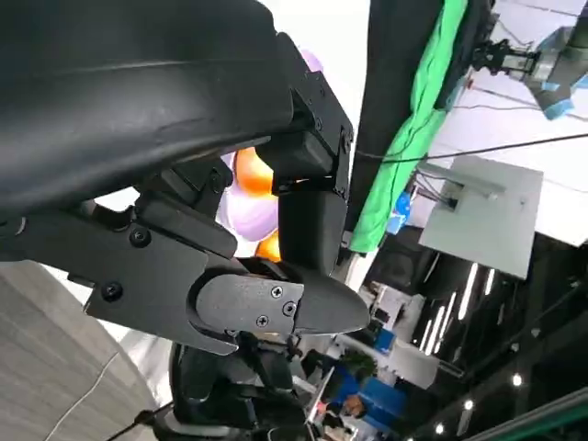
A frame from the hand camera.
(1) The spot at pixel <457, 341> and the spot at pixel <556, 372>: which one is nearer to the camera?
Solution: spot at pixel <556, 372>
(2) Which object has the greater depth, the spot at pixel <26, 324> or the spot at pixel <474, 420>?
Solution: spot at pixel <474, 420>
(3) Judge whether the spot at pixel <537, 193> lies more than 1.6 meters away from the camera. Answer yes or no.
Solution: No
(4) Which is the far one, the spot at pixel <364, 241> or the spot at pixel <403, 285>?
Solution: spot at pixel <403, 285>
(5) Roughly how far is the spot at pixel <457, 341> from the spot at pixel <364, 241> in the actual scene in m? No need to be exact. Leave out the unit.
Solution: 4.1
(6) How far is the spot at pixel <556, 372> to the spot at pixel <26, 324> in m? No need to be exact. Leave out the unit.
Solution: 3.5
